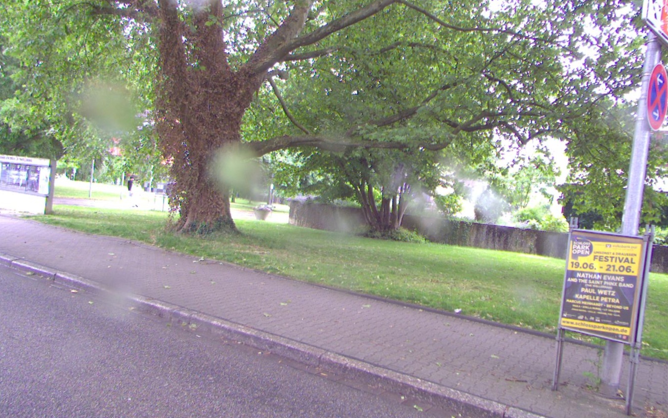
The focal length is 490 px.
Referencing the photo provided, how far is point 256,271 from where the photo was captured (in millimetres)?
9850

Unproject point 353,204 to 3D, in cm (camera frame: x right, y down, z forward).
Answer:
(121, -20, 2930)

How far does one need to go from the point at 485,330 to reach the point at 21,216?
15.1 m

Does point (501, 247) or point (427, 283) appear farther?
point (501, 247)

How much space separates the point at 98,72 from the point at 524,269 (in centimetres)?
1691

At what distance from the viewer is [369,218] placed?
26890 millimetres

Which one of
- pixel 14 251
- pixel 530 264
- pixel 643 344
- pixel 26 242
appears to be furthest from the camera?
pixel 530 264

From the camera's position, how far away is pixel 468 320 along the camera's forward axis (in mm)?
7301

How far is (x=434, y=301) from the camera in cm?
800

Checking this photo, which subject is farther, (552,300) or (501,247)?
(501,247)

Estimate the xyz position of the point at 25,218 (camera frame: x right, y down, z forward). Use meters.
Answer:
(-9.29, 0.28, 15.49)

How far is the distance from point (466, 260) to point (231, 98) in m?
9.23

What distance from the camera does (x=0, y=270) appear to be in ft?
28.3

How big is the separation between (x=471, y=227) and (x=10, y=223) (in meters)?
19.9

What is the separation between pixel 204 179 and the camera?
44.7 ft

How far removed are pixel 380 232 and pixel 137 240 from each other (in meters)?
15.9

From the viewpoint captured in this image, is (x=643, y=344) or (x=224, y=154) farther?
(x=224, y=154)

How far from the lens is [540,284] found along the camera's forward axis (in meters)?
11.8

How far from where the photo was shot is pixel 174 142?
12.6 meters

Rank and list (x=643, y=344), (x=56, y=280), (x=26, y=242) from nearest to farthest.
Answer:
(x=643, y=344)
(x=56, y=280)
(x=26, y=242)

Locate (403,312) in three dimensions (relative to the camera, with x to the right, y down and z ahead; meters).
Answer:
(1.08, 1.55, 7.60)

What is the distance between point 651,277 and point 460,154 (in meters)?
12.8

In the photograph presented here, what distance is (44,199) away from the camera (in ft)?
54.6
